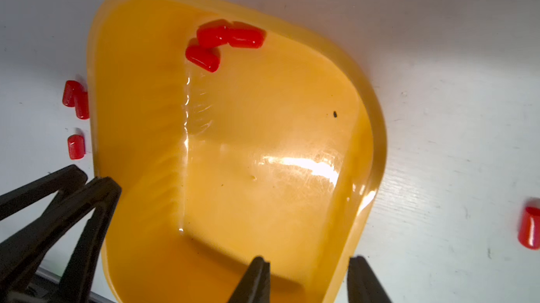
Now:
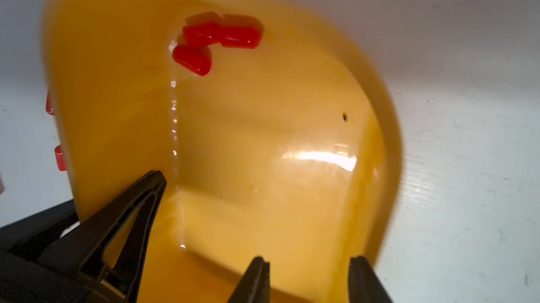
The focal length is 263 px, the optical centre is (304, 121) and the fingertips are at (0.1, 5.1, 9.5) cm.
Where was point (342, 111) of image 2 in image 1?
[333, 108]
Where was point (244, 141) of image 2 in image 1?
[245, 133]
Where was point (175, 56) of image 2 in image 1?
[188, 55]
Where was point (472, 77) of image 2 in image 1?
[437, 73]
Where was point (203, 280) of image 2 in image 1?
[197, 262]
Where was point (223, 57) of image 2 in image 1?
[230, 56]
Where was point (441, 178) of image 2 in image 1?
[414, 161]
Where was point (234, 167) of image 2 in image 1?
[235, 156]
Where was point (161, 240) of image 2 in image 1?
[161, 224]
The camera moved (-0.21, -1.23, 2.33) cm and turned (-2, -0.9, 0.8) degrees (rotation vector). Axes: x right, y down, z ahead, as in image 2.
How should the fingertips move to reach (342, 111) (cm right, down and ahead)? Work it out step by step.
Match in image 1: (333, 108)
Lens distortion: small, but non-square pixels can throw off triangulation
Depth: about 14.9 cm
Right of the camera = (x - centre x) * depth / focal length = (342 - 304) * 14.9 / 263 = 2.2 cm
Down from the camera = (y - centre y) * depth / focal length = (111 - 121) * 14.9 / 263 = -0.6 cm
Offset = (right, down, depth) - fingertips = (2.2, -0.6, 14.9) - (0.1, 5.1, 9.5) = (2.1, -5.7, 5.4) cm
If I closed now, would that point be between the fingertips? no
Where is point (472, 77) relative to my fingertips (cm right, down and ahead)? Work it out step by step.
Match in image 1: (437, 73)
Lens distortion: small
With the camera's turn undone = (437, 73) rotated by (2, 0.9, -0.8) degrees = (442, 61)
Parallax in x = 442 - 472 = -30 px
Pixels from centre = 442 - 304 = 138 px
Depth = (focal length * move right - pixels from centre * move ahead) / parallax = (263 * (-0.21) - 138 * 2.33) / (-30) = (-55.23 - 321.54) / (-30) = -376.77 / (-30) = 12.6 cm
Right of the camera = (x - centre x) * depth / focal length = (472 - 304) * 12.6 / 263 = 8.0 cm
Down from the camera = (y - centre y) * depth / focal length = (77 - 121) * 12.6 / 263 = -2.1 cm
Offset = (right, down, depth) - fingertips = (8.0, -2.1, 12.6) - (0.1, 5.1, 9.5) = (7.9, -7.2, 3.1) cm
If I closed now, would that point be between the fingertips? no
